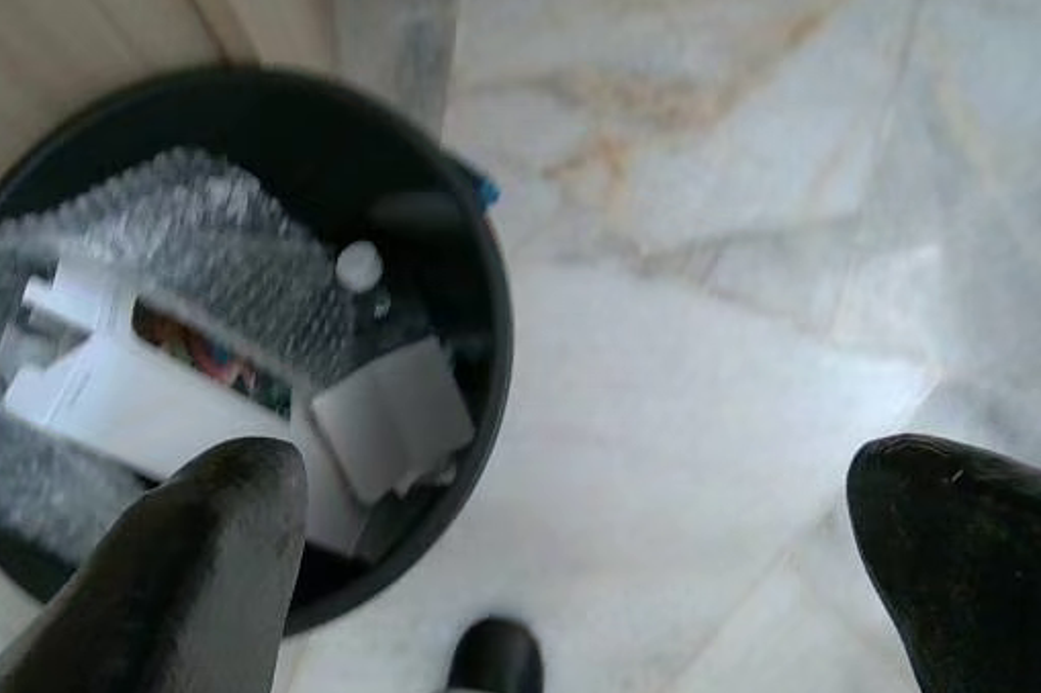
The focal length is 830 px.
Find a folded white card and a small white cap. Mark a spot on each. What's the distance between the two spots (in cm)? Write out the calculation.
Folded white card: pixel (397, 418), depth ≈ 57.3 cm
Small white cap: pixel (358, 264), depth ≈ 54.4 cm
Gap across the image ≈ 10.3 cm
Depth gap = 57.3 - 54.4 = 2.9 cm
Distance = √(gap across the image² + depth gap²) = √(10.3² + 2.9²) = 10.7 cm
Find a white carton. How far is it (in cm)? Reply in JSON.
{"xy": [152, 405], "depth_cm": 47.6}
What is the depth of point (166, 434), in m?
0.483
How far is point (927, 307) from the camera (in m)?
0.647
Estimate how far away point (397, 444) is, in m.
0.579
